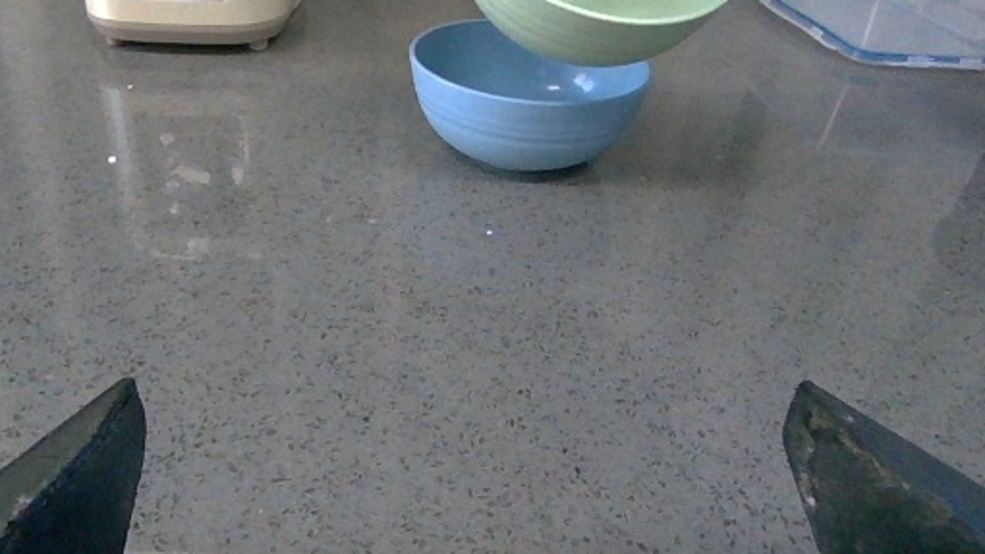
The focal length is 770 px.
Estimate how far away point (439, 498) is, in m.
0.241
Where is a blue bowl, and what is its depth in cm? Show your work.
Pixel: (522, 110)
Opposite edges: (413, 73), (624, 129)
Apparent size = √((624 − 413)² + (129 − 73)²) = 218 px
Actual size ≈ 11.3 cm
Depth = focal length × actual size / apparent size = 770 × 11.3 / 218 = 39.9 cm
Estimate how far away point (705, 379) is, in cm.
29.4
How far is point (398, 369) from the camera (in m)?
0.291
